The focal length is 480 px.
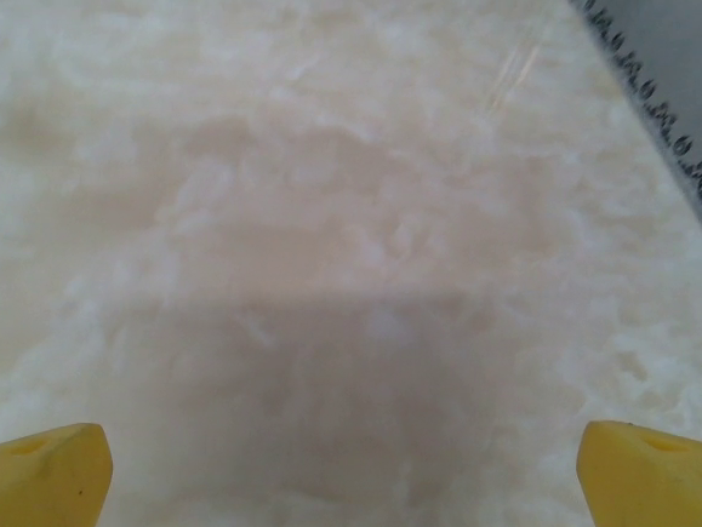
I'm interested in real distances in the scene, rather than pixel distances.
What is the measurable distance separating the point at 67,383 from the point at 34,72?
0.164 m

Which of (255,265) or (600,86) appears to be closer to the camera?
(255,265)

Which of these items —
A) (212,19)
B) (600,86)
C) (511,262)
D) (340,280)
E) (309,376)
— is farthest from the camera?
(600,86)

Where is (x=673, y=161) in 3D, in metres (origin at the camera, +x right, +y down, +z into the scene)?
(0.238, -0.075, 0.353)

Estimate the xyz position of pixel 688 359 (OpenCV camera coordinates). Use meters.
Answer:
(0.152, 0.043, 0.215)

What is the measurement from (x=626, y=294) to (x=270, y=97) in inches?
8.02

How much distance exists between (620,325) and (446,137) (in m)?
0.128

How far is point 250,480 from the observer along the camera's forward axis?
15.7 centimetres

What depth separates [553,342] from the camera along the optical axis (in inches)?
8.12

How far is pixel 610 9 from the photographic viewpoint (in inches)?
16.14

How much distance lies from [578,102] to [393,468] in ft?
0.838

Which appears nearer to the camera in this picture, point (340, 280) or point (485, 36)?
point (340, 280)

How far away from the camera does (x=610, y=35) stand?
41.1 cm

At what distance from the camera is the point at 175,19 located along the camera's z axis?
0.891 feet

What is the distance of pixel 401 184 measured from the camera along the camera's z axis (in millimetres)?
237

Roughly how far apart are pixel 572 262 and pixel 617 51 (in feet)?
0.900

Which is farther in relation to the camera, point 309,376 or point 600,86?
point 600,86

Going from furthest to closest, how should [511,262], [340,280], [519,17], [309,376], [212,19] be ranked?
[519,17], [212,19], [511,262], [340,280], [309,376]

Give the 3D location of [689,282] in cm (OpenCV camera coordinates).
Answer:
(16.9, 1.0, 23.9)

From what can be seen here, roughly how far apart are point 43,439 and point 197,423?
84 mm

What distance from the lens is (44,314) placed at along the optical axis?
0.567 ft

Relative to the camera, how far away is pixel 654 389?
20.3 cm

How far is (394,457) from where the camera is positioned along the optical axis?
0.555 feet
